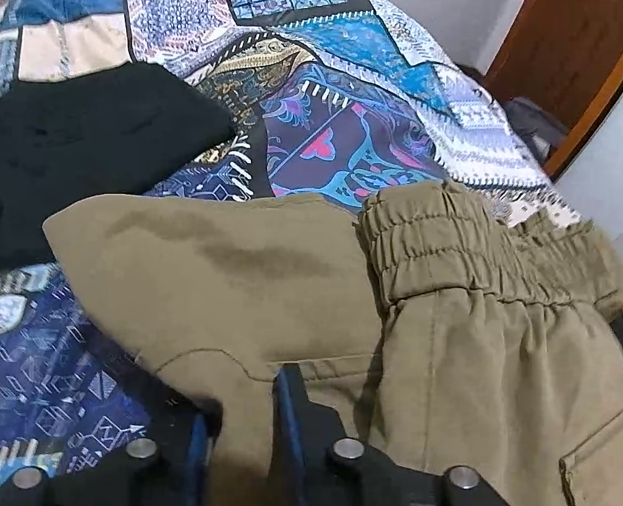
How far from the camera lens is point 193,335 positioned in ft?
0.36

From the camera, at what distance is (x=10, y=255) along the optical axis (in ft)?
0.68

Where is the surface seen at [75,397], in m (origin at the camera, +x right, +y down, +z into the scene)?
(-0.111, 0.069, 0.146)

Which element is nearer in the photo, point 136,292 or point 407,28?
point 136,292

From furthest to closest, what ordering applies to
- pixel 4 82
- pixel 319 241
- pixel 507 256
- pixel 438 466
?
pixel 4 82 → pixel 507 256 → pixel 319 241 → pixel 438 466

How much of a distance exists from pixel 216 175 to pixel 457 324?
0.15 metres

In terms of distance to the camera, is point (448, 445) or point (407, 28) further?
point (407, 28)

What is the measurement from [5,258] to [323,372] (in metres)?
0.24

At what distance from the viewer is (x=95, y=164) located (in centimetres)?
27.6

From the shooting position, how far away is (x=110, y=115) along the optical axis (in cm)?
31.6

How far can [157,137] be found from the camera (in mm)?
290

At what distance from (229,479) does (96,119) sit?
352 millimetres

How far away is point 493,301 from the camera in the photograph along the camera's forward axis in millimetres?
145

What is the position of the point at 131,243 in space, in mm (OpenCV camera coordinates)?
(-60, -4, 119)

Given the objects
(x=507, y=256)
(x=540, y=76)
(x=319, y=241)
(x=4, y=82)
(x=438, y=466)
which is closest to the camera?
(x=438, y=466)

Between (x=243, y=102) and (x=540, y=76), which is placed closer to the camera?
(x=243, y=102)

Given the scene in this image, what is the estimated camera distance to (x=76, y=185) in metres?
0.26

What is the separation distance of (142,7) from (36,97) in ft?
0.81

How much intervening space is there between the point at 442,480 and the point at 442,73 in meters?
0.57

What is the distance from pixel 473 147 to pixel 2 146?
53.7cm

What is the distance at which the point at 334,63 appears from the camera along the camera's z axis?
31.9 centimetres

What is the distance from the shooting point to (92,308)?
0.352 ft

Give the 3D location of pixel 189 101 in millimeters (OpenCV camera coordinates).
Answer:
(-107, -142, 319)
